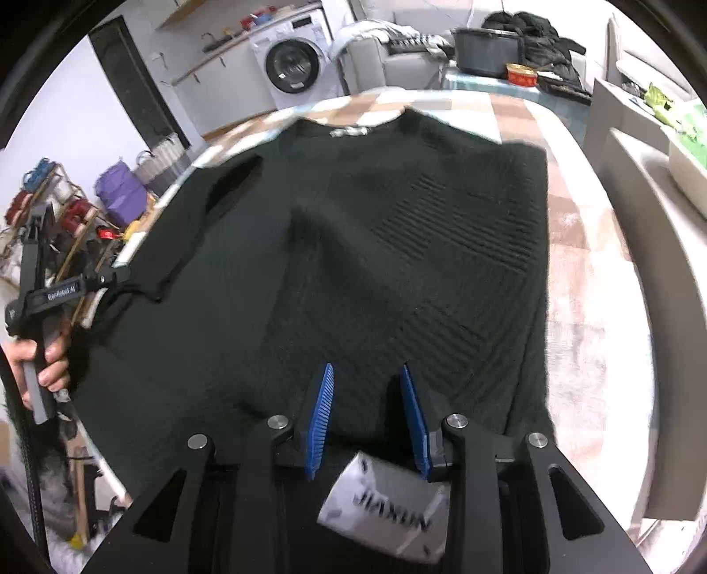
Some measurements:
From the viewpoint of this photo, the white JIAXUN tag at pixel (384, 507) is 10 centimetres away.
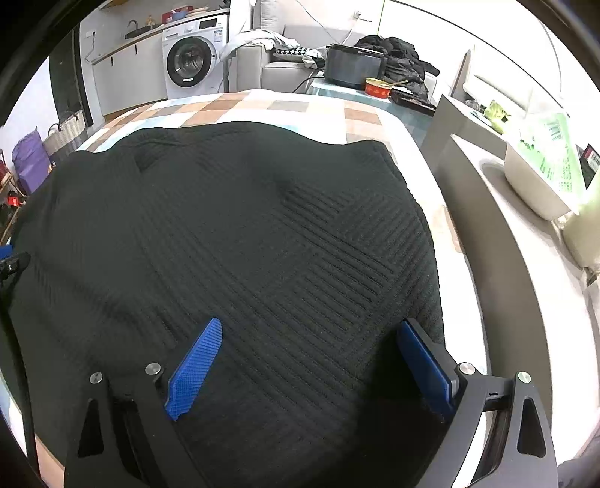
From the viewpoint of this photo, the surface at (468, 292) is 16 centimetres away.
